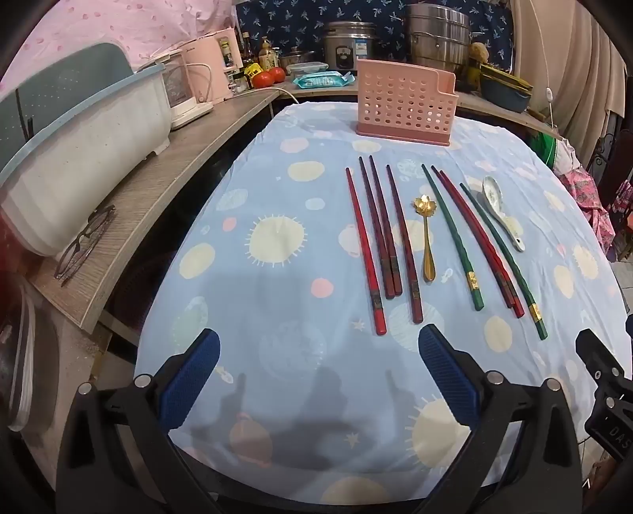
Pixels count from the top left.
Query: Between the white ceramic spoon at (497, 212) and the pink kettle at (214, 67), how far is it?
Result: 31 in
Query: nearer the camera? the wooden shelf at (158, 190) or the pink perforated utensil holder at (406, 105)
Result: the wooden shelf
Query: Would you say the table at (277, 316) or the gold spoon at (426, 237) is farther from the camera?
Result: the gold spoon
